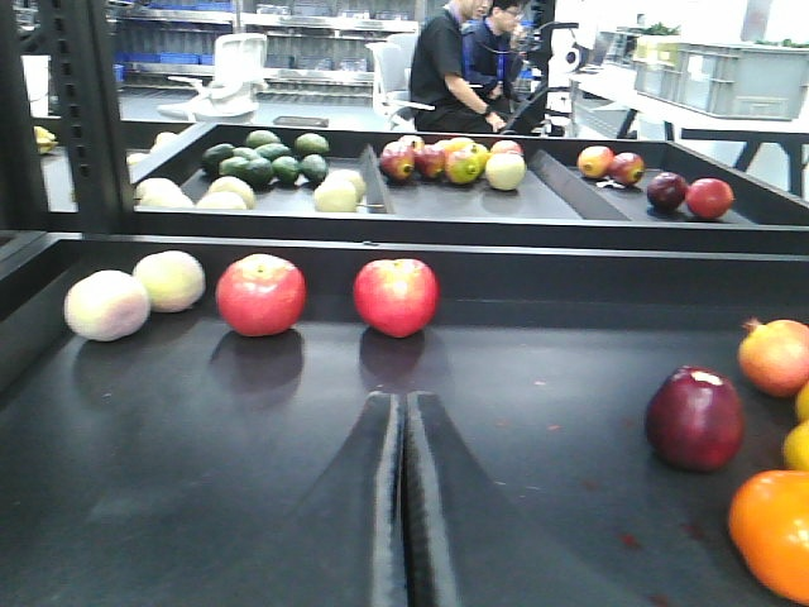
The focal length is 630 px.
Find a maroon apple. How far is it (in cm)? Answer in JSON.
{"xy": [694, 419], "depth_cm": 50.8}
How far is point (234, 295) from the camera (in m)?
0.69
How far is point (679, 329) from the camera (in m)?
0.80
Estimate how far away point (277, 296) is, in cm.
69.6
